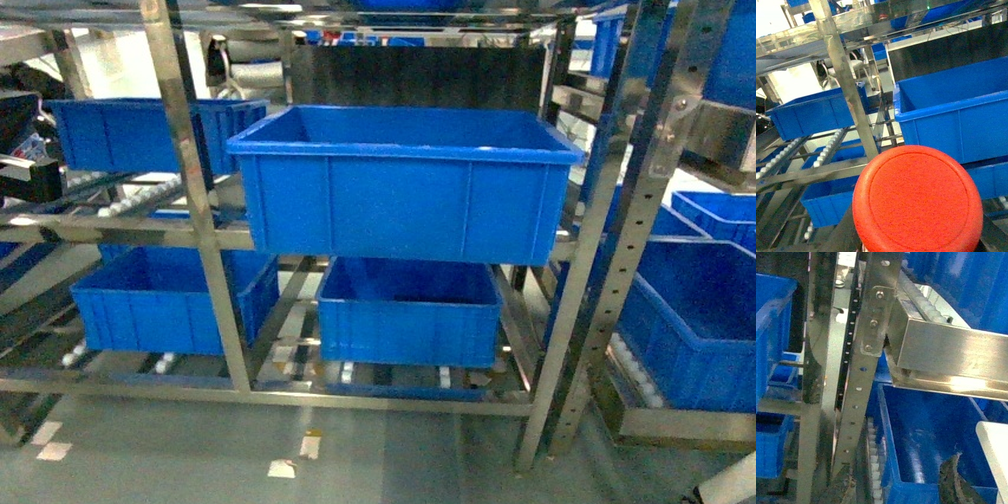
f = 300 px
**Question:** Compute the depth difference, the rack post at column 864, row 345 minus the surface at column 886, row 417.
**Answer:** about -0.329m

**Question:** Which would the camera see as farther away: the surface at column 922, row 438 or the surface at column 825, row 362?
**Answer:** the surface at column 922, row 438

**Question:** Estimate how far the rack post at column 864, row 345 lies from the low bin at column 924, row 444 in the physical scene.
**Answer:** about 0.631m

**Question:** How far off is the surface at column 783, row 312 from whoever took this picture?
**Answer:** about 0.583m

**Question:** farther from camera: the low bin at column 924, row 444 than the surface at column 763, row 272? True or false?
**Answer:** true

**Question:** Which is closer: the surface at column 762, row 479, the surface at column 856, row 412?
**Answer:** the surface at column 856, row 412

